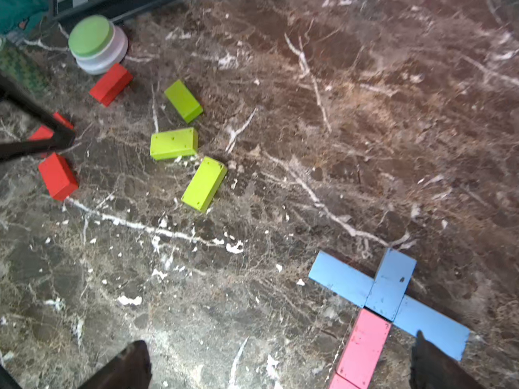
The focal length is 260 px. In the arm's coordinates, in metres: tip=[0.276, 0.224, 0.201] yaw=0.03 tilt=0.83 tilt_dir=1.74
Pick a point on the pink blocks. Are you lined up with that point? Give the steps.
Pink blocks: at (364, 347)
Spot straight below the gripper: (306, 325)
Gap right in the image: about 0.055 m
Gap up in the image: about -0.017 m
Image right, in the arm's axes = (cos(yaw), sin(yaw)) = (cos(0.03), sin(0.03)) = (1.000, 0.030)
Image up, in the arm's axes = (-sin(yaw), cos(yaw)) = (-0.030, 1.000)
Move = gap right * image right + gap up * image up = 0.055 * (1.000, 0.030) + (-0.017) * (-0.030, 1.000) = (0.056, -0.015) m
Target = tip + move = (0.276, 0.224) + (0.056, -0.015) = (0.332, 0.209) m
Length of the move = sqrt(0.056^2 + (-0.015)^2) = 0.058 m
Lined up (within 0.02 m)? 0.058 >= 0.02, so no
